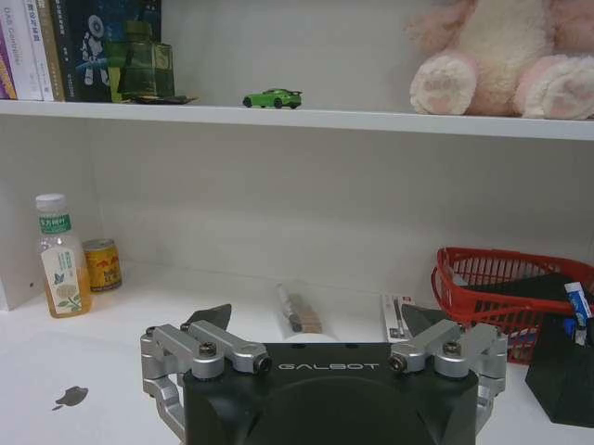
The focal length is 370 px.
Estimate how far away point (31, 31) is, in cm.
51.0
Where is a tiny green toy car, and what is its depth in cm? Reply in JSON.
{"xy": [272, 98], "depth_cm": 46.5}
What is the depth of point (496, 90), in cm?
44.6
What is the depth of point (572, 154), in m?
0.576
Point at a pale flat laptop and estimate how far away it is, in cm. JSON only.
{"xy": [89, 407], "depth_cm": 42.2}
